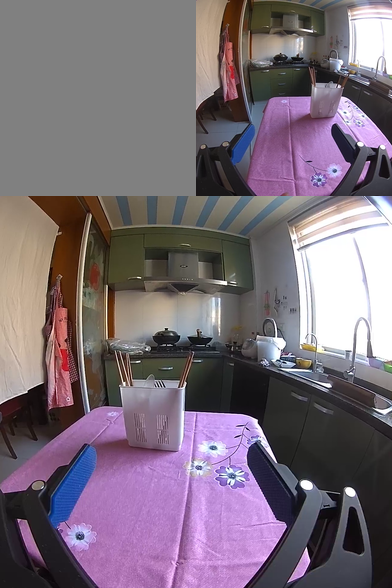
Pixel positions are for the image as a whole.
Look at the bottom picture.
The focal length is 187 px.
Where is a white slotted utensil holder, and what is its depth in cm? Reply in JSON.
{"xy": [155, 414], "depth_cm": 40.4}
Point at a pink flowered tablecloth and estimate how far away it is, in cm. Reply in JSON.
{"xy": [159, 498], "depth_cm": 29.2}
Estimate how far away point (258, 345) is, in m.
1.382
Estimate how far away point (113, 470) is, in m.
0.359
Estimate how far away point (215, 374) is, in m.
1.978
